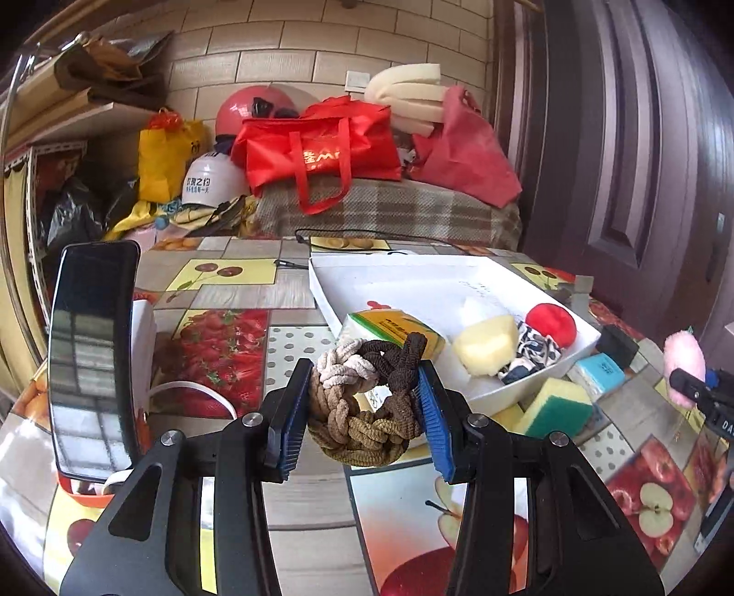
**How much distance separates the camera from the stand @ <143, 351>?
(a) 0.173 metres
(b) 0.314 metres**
a

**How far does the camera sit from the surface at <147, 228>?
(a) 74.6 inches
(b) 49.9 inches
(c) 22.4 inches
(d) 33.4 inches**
c

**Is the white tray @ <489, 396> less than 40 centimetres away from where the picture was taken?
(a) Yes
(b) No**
a

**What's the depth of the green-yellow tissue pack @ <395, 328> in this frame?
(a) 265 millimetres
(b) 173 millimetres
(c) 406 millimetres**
b

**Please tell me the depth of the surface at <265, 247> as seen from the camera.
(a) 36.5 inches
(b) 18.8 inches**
b

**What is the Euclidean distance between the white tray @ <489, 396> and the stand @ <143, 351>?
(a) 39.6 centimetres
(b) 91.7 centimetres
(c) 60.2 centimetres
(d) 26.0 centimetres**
d

